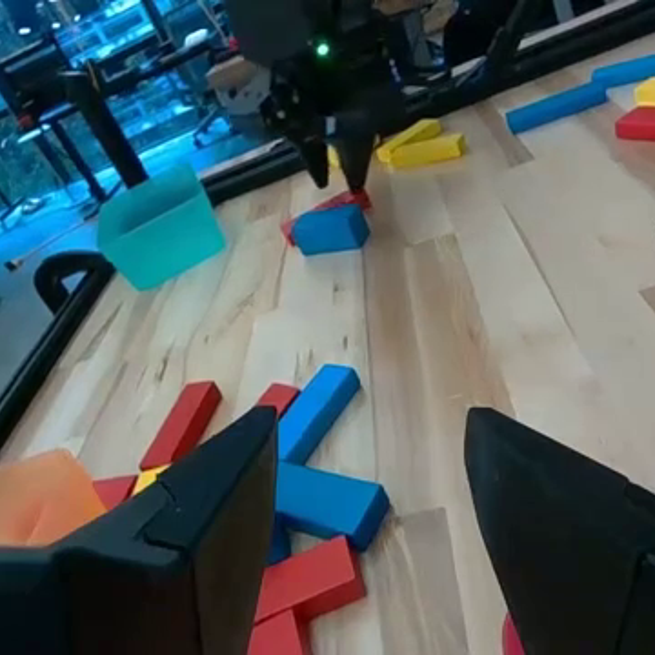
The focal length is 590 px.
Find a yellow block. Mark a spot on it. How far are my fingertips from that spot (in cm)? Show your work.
Where the fingertips would meet: pixel (376, 436), depth ≈ 11.0 cm
Yellow block: pixel (444, 148), depth ≈ 60.0 cm
Forward = object depth - fingertip depth = 60.0 - 11.0 = 49.0 cm
Right of the fingertips ≈ 11.5 cm
Down from the fingertips ≈ -20.8 cm
Distance = √(forward² + right² + down²) = √(49.0² + 11.5² + (-20.8)²) = 54.5 cm
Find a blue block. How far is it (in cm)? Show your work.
Position in the image: (330, 506)
Edges: (321, 537), (336, 476)
Apparent span = √((336 - 321)² + (537 - 476)²) = 63 px
True span ≈ 3.1 cm
Distance from the camera = focal length × true span / apparent span = 590 × 3.1 / 63 = 29.0 cm
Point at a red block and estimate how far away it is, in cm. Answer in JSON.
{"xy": [650, 124], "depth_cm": 46.0}
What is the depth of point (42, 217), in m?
4.242
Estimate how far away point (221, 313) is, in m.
0.532
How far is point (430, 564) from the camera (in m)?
0.256
